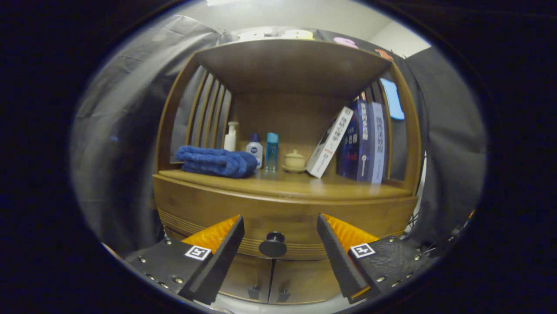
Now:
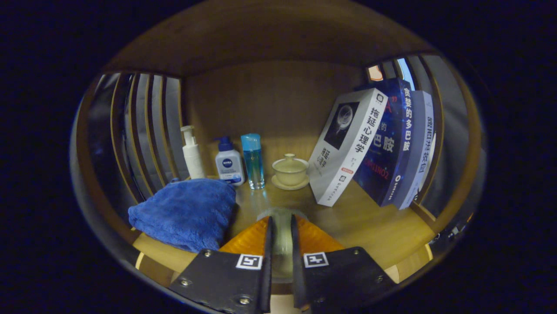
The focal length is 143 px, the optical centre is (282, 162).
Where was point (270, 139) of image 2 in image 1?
[284, 144]
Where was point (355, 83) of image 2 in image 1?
hidden
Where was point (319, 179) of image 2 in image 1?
[312, 163]
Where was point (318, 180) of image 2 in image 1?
[312, 163]
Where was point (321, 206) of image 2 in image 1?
[312, 176]
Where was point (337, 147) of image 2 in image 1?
[324, 143]
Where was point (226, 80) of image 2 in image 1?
[262, 102]
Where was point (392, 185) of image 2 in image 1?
[361, 163]
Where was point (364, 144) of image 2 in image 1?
[337, 136]
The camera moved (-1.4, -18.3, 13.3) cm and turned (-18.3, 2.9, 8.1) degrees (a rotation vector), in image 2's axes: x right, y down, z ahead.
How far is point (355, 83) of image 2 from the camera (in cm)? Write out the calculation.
Same point in image 1: hidden, so can't triangulate
Depth by eye ≈ 30.5 cm
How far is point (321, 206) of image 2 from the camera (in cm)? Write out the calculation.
Same point in image 1: (312, 176)
Lens distortion: too large to triangulate
Depth by eye ≈ 25.3 cm
